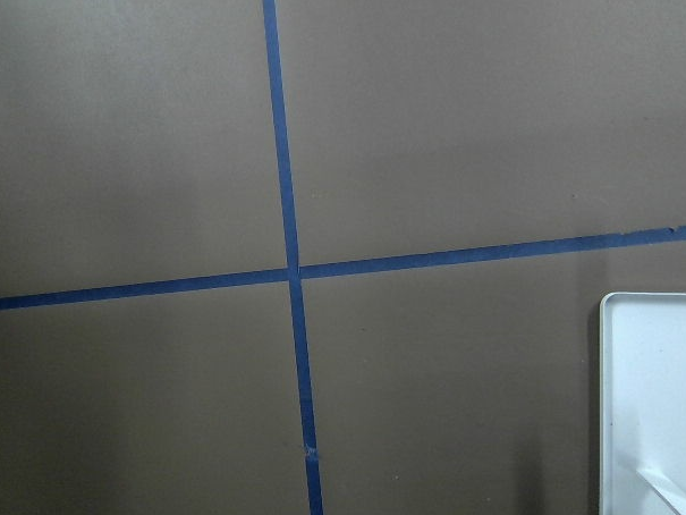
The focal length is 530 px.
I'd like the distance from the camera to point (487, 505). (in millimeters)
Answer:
374 millimetres
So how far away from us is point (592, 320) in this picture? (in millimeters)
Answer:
366 millimetres
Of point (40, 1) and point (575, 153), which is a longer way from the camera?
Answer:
point (40, 1)
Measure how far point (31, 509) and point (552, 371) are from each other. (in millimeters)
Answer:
432 millimetres
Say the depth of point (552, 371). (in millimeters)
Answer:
370 millimetres
